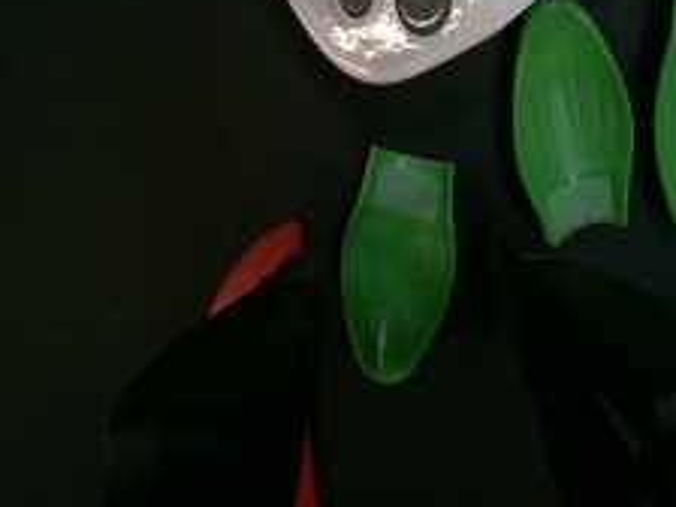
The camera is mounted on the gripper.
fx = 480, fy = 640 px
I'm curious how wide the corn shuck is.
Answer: 3.2 cm
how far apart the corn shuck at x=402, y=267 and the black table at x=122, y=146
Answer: 8.7 cm
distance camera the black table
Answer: 14.0 cm
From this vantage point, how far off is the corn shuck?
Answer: 13.5 cm
